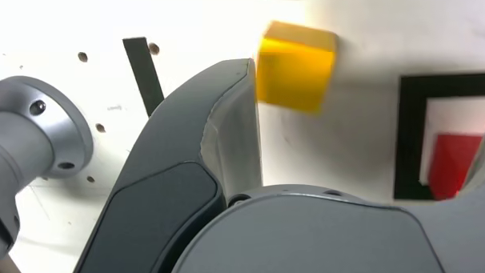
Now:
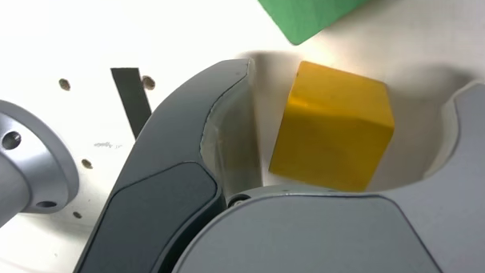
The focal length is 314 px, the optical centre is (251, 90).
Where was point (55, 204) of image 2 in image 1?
[73, 166]
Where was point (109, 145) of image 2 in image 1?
[120, 108]
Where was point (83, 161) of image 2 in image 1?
[97, 125]
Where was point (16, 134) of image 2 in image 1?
[41, 103]
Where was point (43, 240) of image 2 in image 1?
[58, 210]
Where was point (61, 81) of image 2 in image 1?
[79, 54]
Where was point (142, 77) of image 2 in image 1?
[149, 44]
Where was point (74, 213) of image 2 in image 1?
[88, 177]
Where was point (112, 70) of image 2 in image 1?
[123, 40]
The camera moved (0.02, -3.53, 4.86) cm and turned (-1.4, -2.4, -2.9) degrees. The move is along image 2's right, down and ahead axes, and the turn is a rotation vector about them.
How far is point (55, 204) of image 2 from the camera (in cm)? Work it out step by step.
Match in image 1: (73, 166)
Lens distortion: small
Corrected for the turn = (73, 166) rotated by (1.4, 2.4, 2.9) degrees = (88, 148)
Shift in y = 148 - 204 = -56 px
Pixels from centre = 148 - 90 = 58 px
Depth = (focal length · move down - pixels from centre · move ahead) / shift = (314 · (-3.53) - 58 · 4.86) / (-56) = (-1108.42 - 281.88) / (-56) = -1390.3 / (-56) = 24.8 cm
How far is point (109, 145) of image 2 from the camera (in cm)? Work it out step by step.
Match in image 1: (120, 108)
Lens distortion: small
Corrected for the turn = (120, 108) rotated by (1.4, 2.4, 2.9) degrees = (135, 94)
Shift in y = 94 - 145 = -51 px
Pixels from centre = 94 - 90 = 4 px
Depth = (focal length · move down - pixels from centre · move ahead) / shift = (314 · (-3.53) - 4 · 4.86) / (-51) = (-1108.42 - 19.44) / (-51) = -1127.86 / (-51) = 22.1 cm
